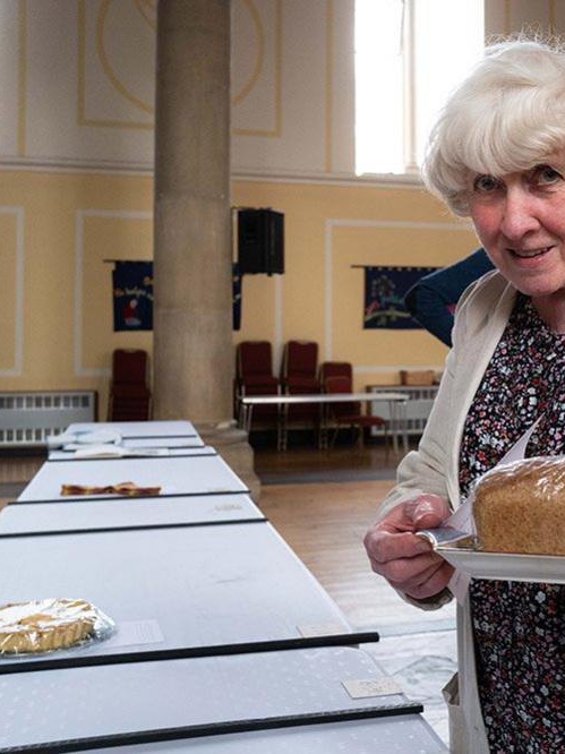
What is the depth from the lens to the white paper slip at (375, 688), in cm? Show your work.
Opposite edges: (345, 690), (399, 686)
Actual span across the view ≈ 7.2 cm
Span in pixels = √((399 - 345)² + (690 - 686)²) = 54 px
Focal length ≈ 950 px
Distance = focal length · actual span / span in pixels = 950 · 7.2 / 54 = 126.7 cm
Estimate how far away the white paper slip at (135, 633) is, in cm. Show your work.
Opposite edges: (106, 640), (163, 635)
Actual span across the view ≈ 9.0 cm
Span in pixels = √((163 - 106)² + (640 - 635)²) = 57 px
Distance = focal length · actual span / span in pixels = 950 · 9.0 / 57 = 150.0 cm
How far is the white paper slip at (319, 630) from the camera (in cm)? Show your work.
Opposite edges: (297, 631), (348, 628)
Actual span across the view ≈ 8.0 cm
Span in pixels = √((348 - 297)² + (631 - 628)²) = 51 px
Distance = focal length · actual span / span in pixels = 950 · 8.0 / 51 = 149.0 cm
